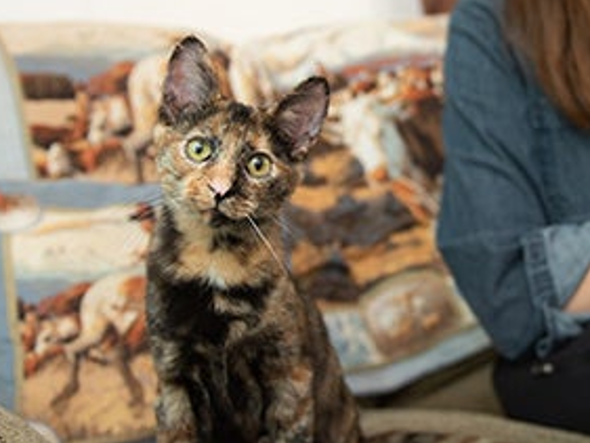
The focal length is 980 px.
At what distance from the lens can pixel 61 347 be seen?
3.91 ft

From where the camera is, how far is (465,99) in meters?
1.17

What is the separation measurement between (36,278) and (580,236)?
63cm

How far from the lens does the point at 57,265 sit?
1228 mm

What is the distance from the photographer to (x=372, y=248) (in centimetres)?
150

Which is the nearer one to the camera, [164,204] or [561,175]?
[164,204]

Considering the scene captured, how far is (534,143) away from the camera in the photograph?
3.92 feet

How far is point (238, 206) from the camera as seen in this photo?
63 centimetres

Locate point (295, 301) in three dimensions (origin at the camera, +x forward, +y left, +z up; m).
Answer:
(0.75, 0.00, -0.06)

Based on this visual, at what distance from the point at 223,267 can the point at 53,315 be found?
0.57 meters

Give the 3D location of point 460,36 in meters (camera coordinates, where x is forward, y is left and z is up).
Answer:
(1.22, -0.21, 0.23)

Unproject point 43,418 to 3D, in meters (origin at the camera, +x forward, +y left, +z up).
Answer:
(1.15, 0.27, -0.21)

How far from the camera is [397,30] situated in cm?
174

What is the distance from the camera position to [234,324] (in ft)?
2.29

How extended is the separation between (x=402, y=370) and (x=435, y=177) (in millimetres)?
340

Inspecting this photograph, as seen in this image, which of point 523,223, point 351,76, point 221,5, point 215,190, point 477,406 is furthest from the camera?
point 221,5

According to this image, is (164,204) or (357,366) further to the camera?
(357,366)

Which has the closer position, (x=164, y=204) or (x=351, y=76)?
(x=164, y=204)

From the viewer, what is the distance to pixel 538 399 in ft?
3.57

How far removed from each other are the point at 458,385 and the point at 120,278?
0.53 meters

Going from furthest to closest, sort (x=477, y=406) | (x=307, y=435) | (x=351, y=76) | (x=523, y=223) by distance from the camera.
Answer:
(x=351, y=76) → (x=477, y=406) → (x=523, y=223) → (x=307, y=435)

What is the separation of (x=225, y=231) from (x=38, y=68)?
82cm

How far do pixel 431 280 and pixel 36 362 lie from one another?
0.62m
